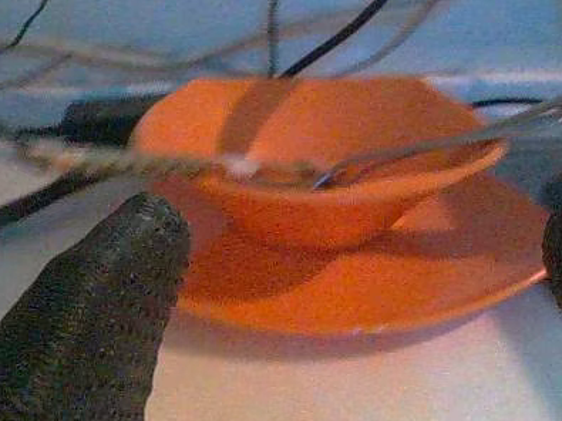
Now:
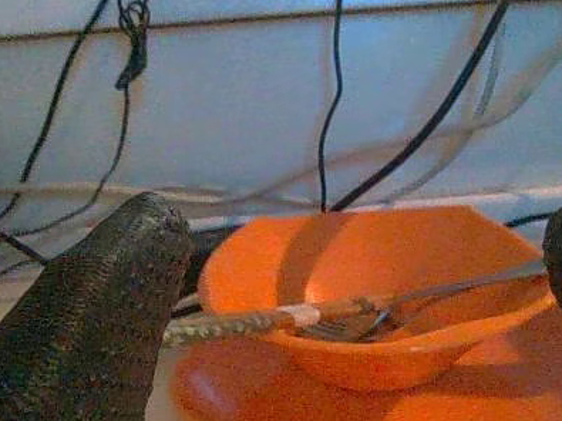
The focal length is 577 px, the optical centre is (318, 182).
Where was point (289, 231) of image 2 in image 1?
[234, 93]
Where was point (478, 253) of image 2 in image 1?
[425, 122]
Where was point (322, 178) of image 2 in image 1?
[272, 44]
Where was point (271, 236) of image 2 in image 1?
[213, 96]
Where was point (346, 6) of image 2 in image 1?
out of view
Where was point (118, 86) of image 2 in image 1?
out of view
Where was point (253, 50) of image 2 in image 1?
out of view
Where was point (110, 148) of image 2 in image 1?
out of view
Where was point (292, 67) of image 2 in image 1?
out of view
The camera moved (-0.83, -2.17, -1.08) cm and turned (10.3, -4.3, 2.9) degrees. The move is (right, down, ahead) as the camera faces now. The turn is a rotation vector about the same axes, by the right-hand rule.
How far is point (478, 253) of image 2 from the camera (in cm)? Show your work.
Same point in image 1: (425, 122)
Lens distortion: small
Without the rotation = (425, 122) rotated by (-10.3, 4.3, -2.9) degrees = (470, 219)
Parallax in y = 219 − 253 = -34 px
Pixels from centre = 219 − 182 = 37 px
Depth = (focal length × move down − pixels from centre × move ahead) ÷ parallax = (577 × (-2.17) − 37 × (-1.08)) ÷ (-34) = (-1252.09 − (-39.96)) ÷ (-34) = -1212.13 ÷ (-34) = 35.7 cm
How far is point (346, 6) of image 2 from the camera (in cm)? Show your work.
Same point in image 1: out of view, so can't triangulate
Estimated depth ≈ 44.8 cm
